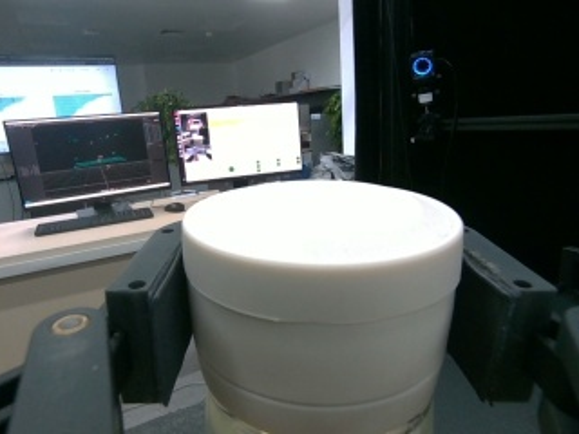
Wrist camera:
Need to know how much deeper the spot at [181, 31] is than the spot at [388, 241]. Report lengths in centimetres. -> Approx. 470.7 cm.
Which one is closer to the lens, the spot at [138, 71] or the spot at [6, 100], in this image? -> The spot at [6, 100].
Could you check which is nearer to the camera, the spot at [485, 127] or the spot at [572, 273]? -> The spot at [572, 273].
